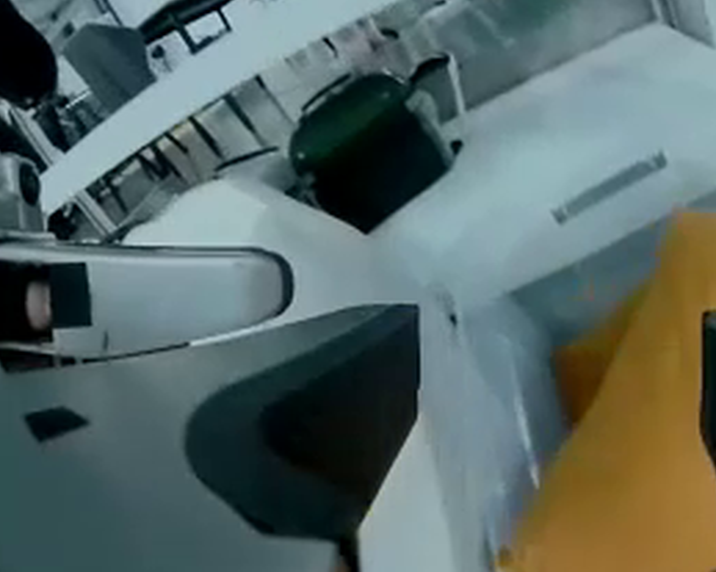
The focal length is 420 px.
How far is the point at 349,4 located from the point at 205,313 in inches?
14.55

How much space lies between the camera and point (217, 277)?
15.5 cm

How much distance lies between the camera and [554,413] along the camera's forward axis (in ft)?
1.616

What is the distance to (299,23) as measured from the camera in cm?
41.4

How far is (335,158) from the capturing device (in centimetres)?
81.7

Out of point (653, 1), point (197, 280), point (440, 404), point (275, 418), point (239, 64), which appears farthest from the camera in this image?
point (653, 1)

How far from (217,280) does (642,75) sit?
0.862 metres

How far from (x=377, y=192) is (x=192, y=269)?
2.433 feet

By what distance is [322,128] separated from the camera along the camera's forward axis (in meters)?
0.814

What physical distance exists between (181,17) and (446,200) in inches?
75.56

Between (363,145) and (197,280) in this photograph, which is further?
(363,145)

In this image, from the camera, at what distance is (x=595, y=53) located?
79.9 centimetres

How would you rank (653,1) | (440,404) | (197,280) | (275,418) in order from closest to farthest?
(275,418), (197,280), (440,404), (653,1)

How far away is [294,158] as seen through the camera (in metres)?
0.840

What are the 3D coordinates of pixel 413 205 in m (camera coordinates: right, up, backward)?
(0.108, 0.160, -0.876)

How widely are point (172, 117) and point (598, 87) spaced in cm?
78.1

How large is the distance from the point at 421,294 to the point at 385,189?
454 mm

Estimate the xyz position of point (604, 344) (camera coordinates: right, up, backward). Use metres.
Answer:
(0.300, -0.095, -0.502)

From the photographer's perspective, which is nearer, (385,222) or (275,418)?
(275,418)

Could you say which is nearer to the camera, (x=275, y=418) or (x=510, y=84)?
(x=275, y=418)

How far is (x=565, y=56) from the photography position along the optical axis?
86.1cm

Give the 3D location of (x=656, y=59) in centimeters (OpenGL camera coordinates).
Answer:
(60.0, 44.5, -62.6)

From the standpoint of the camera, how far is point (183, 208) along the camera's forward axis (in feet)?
2.367
